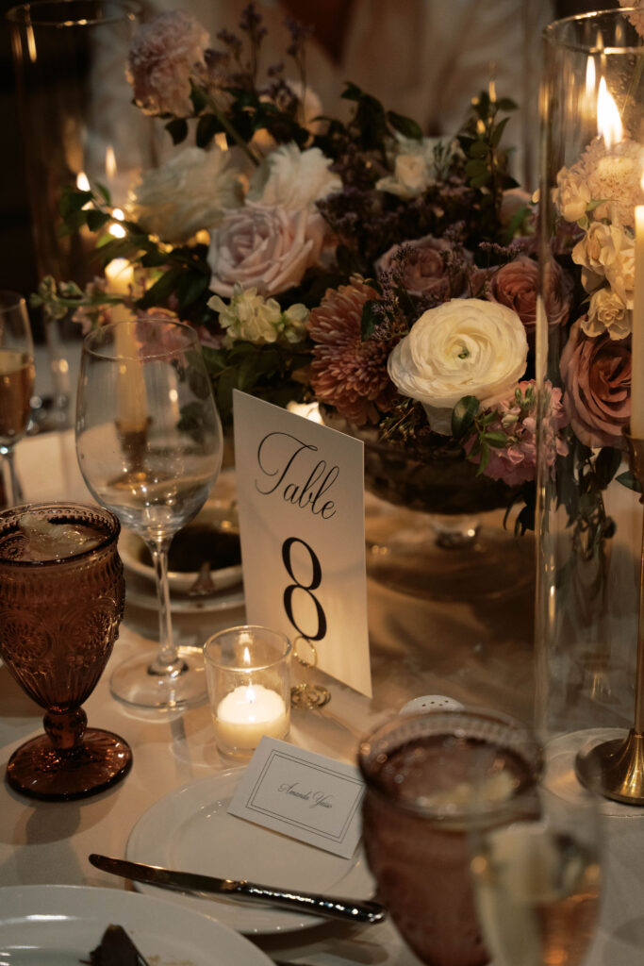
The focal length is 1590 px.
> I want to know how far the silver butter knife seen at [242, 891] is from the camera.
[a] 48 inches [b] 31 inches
b
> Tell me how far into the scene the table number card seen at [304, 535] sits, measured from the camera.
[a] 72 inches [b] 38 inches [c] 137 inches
b
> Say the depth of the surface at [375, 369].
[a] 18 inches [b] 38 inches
b
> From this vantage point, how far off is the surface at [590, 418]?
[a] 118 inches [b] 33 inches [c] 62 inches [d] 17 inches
b
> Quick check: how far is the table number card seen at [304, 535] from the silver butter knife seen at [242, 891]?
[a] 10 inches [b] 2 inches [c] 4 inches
a
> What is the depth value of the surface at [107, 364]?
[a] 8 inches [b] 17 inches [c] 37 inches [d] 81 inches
c
